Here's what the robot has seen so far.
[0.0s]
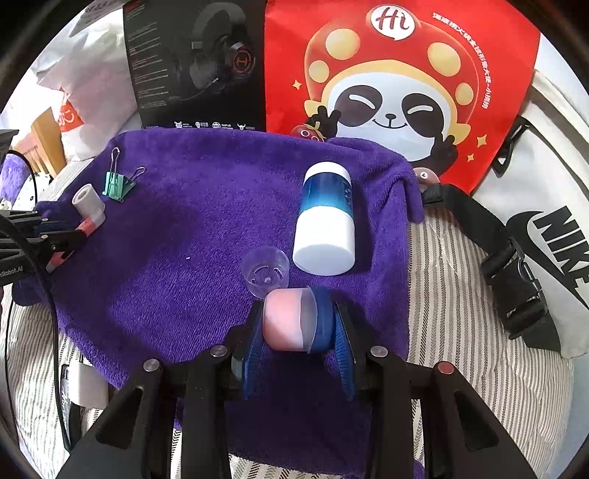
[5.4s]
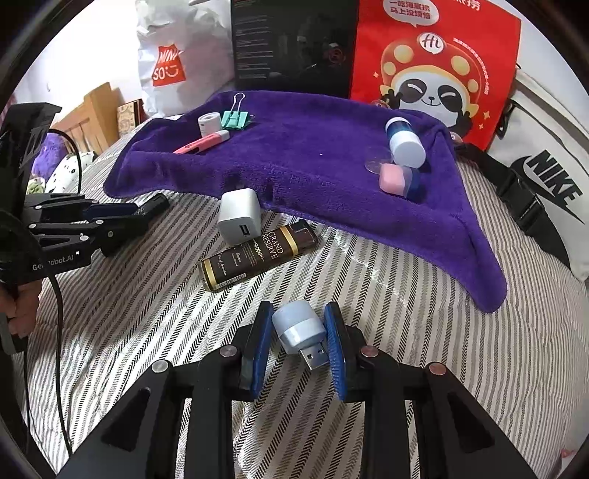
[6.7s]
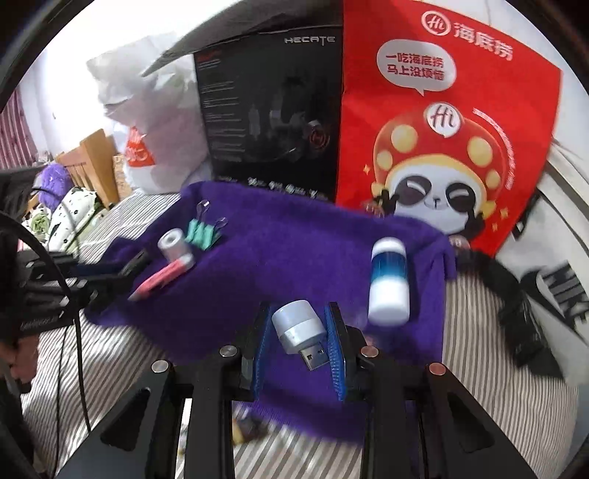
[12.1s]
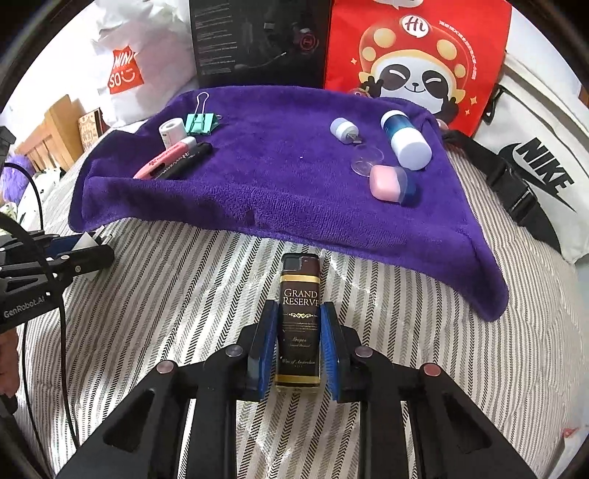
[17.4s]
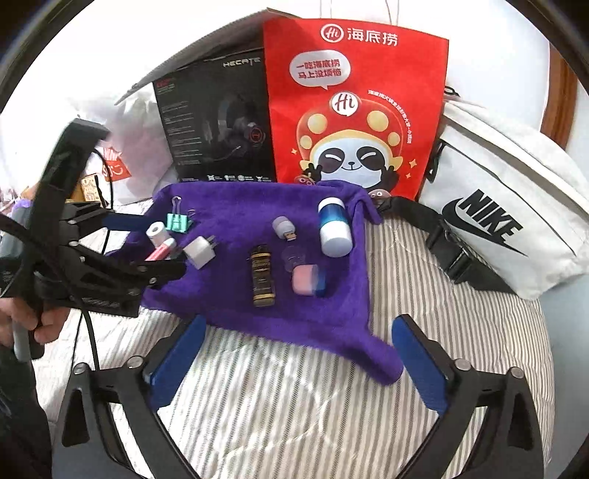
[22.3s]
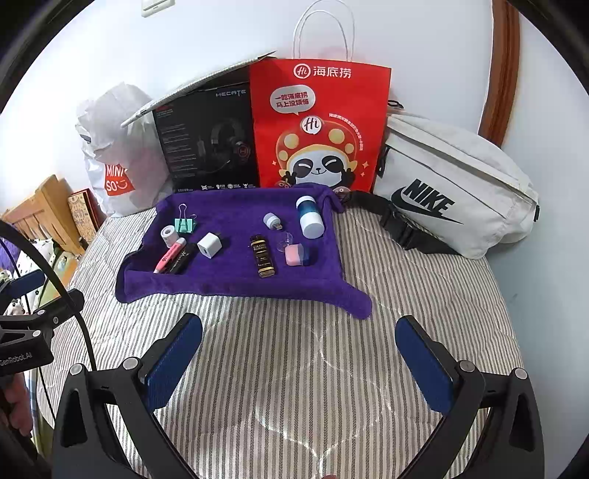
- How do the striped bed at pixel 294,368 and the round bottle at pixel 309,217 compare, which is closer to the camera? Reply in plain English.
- Of the striped bed at pixel 294,368 and the round bottle at pixel 309,217, the one in front from the camera's view is the striped bed.
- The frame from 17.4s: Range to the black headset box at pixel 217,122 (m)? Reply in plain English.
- The black headset box at pixel 217,122 is at a depth of 0.297 m.
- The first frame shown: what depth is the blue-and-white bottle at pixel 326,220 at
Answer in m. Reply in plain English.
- The camera's distance to the blue-and-white bottle at pixel 326,220 comes out to 0.121 m.
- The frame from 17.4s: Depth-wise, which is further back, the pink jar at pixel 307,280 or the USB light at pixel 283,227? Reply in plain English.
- Comparing the pink jar at pixel 307,280 with the USB light at pixel 283,227, the object at greater depth is the USB light.
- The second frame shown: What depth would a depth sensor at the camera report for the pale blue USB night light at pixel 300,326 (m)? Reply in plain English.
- Measured from the camera, the pale blue USB night light at pixel 300,326 is 0.099 m away.
